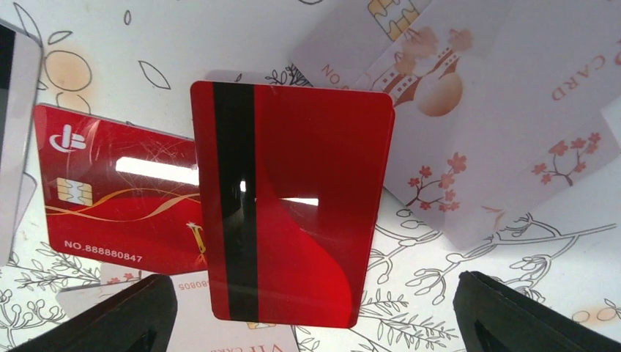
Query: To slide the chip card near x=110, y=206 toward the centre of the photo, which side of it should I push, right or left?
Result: Left
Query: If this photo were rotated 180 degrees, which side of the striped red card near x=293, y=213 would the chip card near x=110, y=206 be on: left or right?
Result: Right
